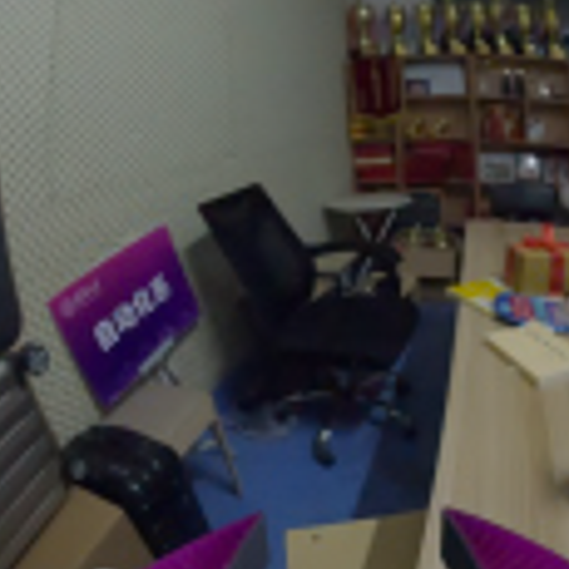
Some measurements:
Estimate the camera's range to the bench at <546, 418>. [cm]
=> 56.9 centimetres
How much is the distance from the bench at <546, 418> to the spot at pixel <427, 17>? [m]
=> 3.398 metres
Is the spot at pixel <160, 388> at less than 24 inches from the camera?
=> No
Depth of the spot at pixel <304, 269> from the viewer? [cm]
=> 190.8 centimetres
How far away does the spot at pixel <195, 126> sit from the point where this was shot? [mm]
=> 1741 millimetres
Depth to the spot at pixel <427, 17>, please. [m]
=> 2.866 metres
